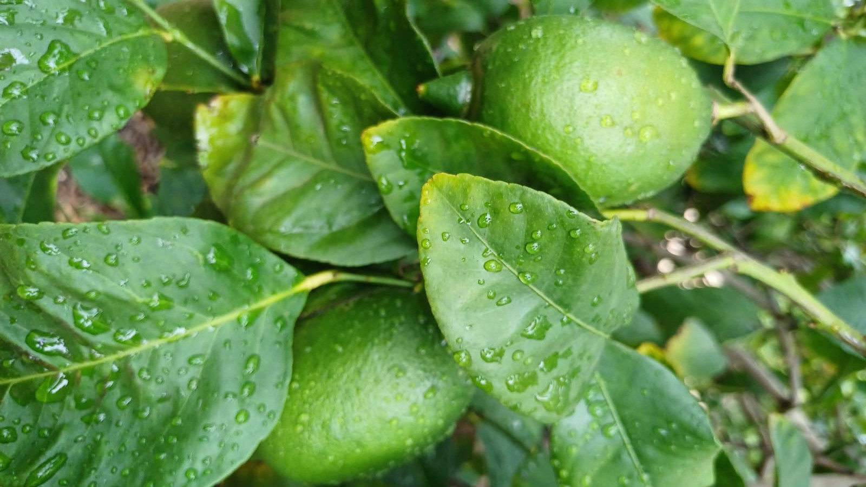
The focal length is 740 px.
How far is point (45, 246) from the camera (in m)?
0.152
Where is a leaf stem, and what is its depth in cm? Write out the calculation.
Location: (346, 278)
Endpoints: (298, 283), (414, 283)
Size in pixels = 414 - 298 = 116 px
True size: about 3.0 cm
Depth = focal length * true size / size in pixels = 740 * 3.0 / 116 = 19.1 cm
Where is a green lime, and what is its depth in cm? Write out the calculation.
Location: (594, 102)
Endpoints: (476, 52), (700, 147)
Size in pixels = sqrt((700 - 476)^2 + (147 - 52)^2) = 243 px
True size: about 5.6 cm
Depth = focal length * true size / size in pixels = 740 * 5.6 / 243 = 17.1 cm
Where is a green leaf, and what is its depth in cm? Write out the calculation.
Location: (522, 289)
Endpoints: (448, 174), (583, 387)
Size in pixels = sqrt((583 - 448)^2 + (387 - 174)^2) = 252 px
True size: about 5.1 cm
Depth = focal length * true size / size in pixels = 740 * 5.1 / 252 = 15.0 cm
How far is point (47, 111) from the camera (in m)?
0.159
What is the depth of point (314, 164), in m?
0.190
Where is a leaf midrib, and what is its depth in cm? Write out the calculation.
Location: (531, 286)
Endpoints: (443, 199), (609, 338)
Size in pixels = sqrt((609 - 443)^2 + (338 - 199)^2) = 217 px
True size: about 4.8 cm
Depth = focal length * true size / size in pixels = 740 * 4.8 / 217 = 16.4 cm
